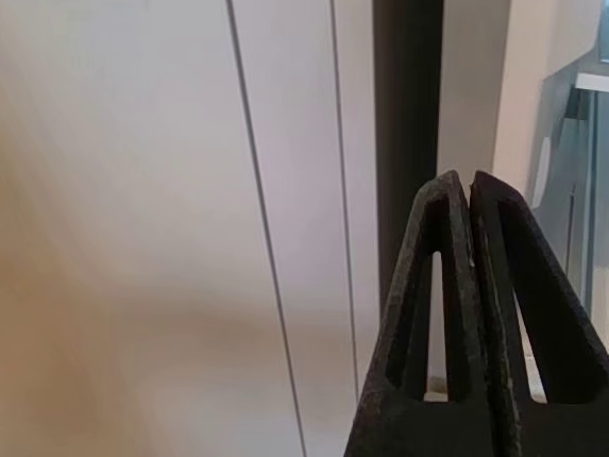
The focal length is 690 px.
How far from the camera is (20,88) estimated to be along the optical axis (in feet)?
1.31

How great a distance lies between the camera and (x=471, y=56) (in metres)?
0.29

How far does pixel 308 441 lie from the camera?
557mm

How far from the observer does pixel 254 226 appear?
41.4 cm

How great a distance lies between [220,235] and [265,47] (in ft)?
0.45

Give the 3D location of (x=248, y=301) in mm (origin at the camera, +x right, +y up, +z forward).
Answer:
(-35, -48, 462)

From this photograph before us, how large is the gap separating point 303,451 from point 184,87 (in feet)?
1.09

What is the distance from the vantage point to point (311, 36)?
319mm

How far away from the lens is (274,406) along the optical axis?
0.54 meters

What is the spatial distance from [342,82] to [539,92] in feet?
0.31

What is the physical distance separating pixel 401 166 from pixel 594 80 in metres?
0.11

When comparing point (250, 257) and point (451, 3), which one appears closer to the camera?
point (451, 3)

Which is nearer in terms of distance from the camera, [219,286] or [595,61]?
[595,61]

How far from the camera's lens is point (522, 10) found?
26.6 centimetres

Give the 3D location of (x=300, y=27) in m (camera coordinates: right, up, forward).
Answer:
(-0.001, 0.093, 0.318)

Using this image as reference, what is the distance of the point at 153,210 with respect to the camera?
1.417ft

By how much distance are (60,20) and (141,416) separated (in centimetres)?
36.0

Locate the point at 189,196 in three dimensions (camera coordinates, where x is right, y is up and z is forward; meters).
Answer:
(-0.065, 0.019, 0.414)

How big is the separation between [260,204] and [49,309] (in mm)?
224

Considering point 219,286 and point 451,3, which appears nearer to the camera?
point 451,3

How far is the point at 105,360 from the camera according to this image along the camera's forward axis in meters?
0.56
